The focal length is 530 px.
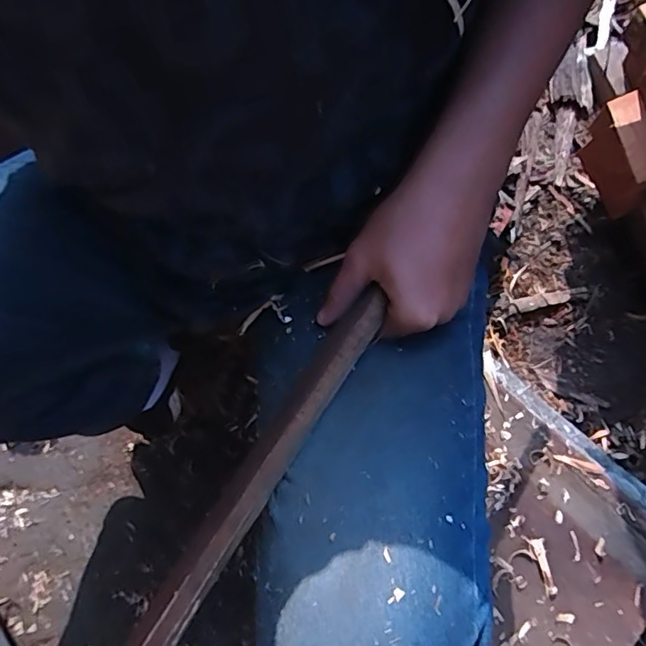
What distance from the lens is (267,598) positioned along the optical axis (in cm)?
28.1

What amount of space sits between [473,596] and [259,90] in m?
0.28

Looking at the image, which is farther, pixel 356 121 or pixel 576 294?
pixel 576 294

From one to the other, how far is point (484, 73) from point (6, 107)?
25.6 centimetres

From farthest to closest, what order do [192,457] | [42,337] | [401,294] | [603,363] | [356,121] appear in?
[192,457] > [603,363] > [42,337] > [401,294] > [356,121]

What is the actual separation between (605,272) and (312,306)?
2.195 feet

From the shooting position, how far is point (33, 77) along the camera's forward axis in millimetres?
269

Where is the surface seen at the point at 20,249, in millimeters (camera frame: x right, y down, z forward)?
(-222, -54, 419)

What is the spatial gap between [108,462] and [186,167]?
26.65 inches

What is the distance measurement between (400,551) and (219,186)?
0.720 feet

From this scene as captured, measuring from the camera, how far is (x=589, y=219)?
0.86 m

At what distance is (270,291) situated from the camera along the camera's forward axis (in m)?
0.40

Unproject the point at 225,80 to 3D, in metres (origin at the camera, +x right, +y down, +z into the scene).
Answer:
(-0.042, -0.106, 0.239)

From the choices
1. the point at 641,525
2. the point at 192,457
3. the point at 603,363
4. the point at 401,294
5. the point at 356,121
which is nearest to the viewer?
the point at 356,121

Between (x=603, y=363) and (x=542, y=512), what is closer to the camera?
(x=542, y=512)

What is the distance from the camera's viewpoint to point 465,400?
1.080ft

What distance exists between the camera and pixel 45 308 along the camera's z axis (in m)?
0.43

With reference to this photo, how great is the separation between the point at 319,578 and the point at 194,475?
2.188 feet

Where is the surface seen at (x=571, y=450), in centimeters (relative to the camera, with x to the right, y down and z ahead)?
(34.9, 17.9, 71.6)

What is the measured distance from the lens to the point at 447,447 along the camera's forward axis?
30.5 cm

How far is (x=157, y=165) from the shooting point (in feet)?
1.02

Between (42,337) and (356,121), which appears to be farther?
(42,337)

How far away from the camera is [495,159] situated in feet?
1.01
